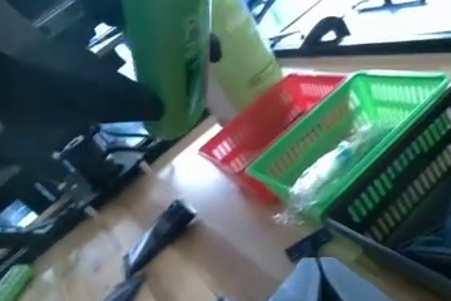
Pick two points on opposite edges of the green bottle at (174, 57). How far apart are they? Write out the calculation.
Physical size ≈ 2.6 cm
Edge pixels: (133, 57), (207, 57)
Size in the image = 207 - 133 = 74 px
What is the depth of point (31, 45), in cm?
15.7
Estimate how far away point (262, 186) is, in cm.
38.4
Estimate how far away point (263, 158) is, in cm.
36.3
